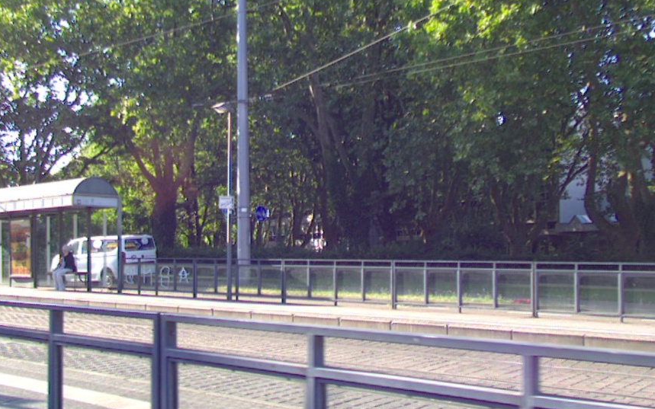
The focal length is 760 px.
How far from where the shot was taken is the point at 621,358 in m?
10.3

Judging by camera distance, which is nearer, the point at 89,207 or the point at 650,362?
the point at 650,362

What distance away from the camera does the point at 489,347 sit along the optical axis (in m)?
11.4

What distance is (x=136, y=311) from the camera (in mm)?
15941

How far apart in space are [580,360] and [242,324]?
6.13 meters

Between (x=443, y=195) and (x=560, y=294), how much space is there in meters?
37.6

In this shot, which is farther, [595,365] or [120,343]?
[120,343]

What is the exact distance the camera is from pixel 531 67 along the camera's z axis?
2386cm

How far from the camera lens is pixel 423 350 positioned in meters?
11.5

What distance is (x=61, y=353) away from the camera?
35.1 ft

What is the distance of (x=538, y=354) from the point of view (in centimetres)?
1089

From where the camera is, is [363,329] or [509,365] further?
[363,329]

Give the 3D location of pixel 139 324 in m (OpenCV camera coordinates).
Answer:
(-3.90, 2.40, 15.33)

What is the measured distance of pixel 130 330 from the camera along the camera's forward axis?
1390 cm

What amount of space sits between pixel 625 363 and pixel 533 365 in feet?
3.66

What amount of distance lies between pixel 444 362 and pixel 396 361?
2.09 feet

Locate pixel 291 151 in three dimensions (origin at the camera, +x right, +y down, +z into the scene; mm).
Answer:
(-2454, -3373, 49989)

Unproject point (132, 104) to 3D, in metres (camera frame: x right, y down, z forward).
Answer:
(-7.54, -3.73, 28.73)

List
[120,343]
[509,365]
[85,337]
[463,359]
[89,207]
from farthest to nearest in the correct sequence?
1. [89,207]
2. [85,337]
3. [120,343]
4. [463,359]
5. [509,365]

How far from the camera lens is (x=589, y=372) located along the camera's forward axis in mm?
9557

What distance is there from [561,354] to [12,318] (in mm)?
11606

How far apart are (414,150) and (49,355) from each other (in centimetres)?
1900

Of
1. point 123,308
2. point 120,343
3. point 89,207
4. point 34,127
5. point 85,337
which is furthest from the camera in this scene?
point 34,127
